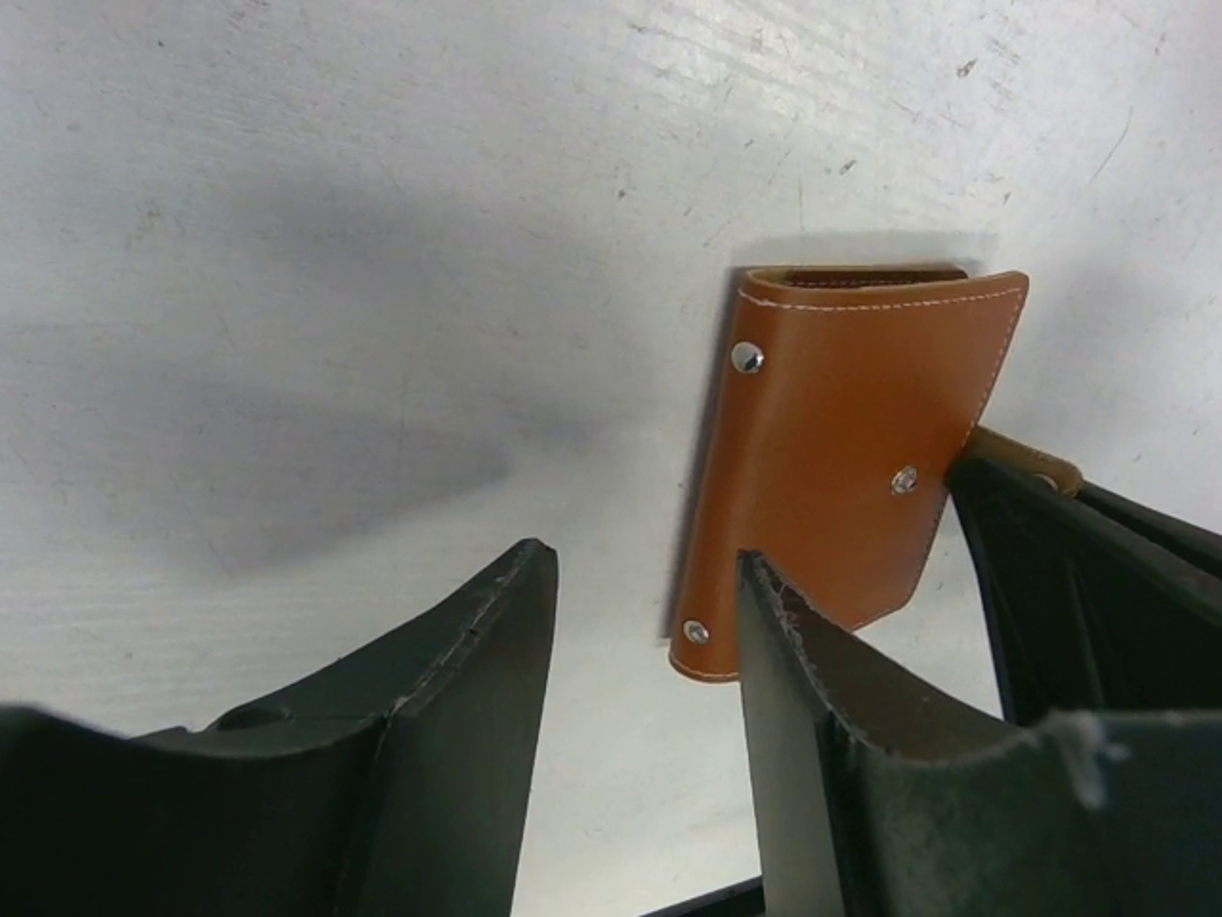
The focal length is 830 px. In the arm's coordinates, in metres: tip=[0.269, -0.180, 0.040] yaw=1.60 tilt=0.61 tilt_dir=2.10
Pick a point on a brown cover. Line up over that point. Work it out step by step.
Brown cover: at (884, 339)
Going straight down, the gripper lands at: (560, 469)
Gap right in the picture ≈ 0.071 m
Gap up in the picture ≈ 0.020 m
Picture right, in the arm's axes = (cos(yaw), sin(yaw)) = (cos(1.60), sin(1.60)) = (-0.029, 1.000)
Picture up, in the arm's axes = (-sin(yaw), cos(yaw)) = (-1.000, -0.029)
Move = gap right × picture right + gap up × picture up = 0.071 × (-0.029, 1.000) + 0.020 × (-1.000, -0.029) = (-0.022, 0.070) m
Goal = tip + move = (0.269, -0.180) + (-0.022, 0.070) = (0.247, -0.110) m
Distance to move = √((-0.022)² + 0.070²) = 0.073 m
Lined up before the move (within 0.02 m)? 0.073 ≥ 0.02, so no
